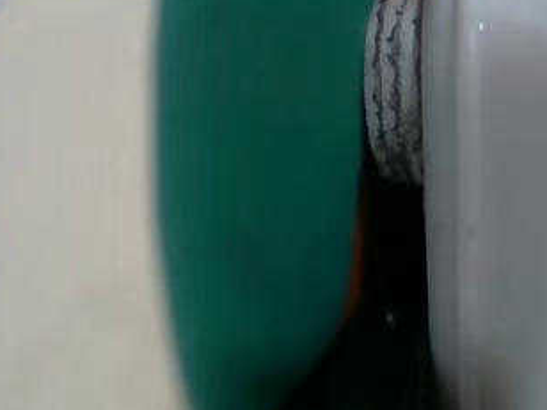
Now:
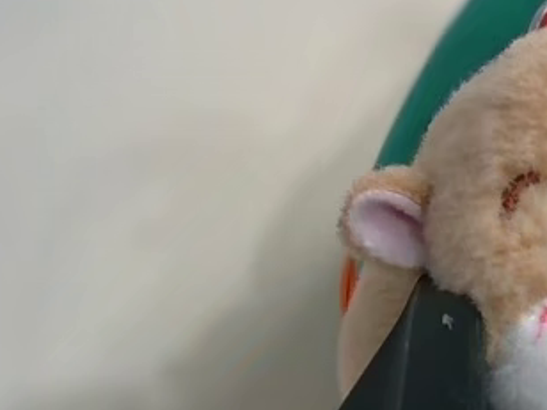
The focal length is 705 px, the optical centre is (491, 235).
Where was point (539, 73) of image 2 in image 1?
moved
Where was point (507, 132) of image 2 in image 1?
moved
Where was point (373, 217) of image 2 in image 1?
moved
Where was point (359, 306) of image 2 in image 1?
moved
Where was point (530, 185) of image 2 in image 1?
moved
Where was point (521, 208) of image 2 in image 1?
moved
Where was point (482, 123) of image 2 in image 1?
moved
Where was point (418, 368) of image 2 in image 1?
on the gripper
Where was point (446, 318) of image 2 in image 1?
on the gripper
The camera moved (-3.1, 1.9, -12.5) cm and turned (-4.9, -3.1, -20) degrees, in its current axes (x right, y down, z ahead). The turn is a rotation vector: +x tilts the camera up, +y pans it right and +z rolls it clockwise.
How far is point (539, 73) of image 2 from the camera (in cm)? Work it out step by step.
In image 1: it moved, so can't triangulate
Estimated depth ≈ 8.9 cm
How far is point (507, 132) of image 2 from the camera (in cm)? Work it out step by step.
In image 1: it moved, so can't triangulate
Estimated depth ≈ 8.5 cm
